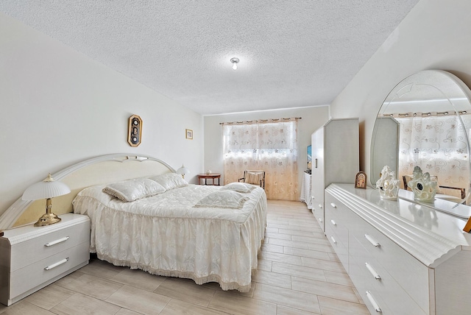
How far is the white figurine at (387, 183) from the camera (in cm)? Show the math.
Opposite edges: (387, 165), (387, 199)
True size ≈ 31.4 cm
Size in pixels = 199 − 165 = 34 px
Focal length ≈ 170 px
Distance = focal length × true size / size in pixels = 170 × 31.4 / 34 = 157.0 cm
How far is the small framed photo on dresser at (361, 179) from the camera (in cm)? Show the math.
Opposite edges: (361, 170), (360, 188)
True size ≈ 22.5 cm
Size in pixels = √((361 − 360)² + (188 − 170)²) = 18 px
Distance = focal length × true size / size in pixels = 170 × 22.5 / 18 = 212.5 cm
